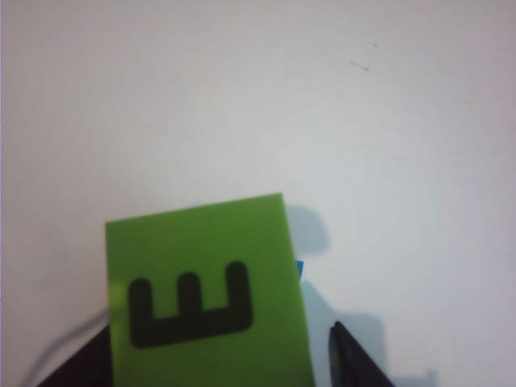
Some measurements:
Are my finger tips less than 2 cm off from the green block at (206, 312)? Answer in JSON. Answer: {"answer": true}
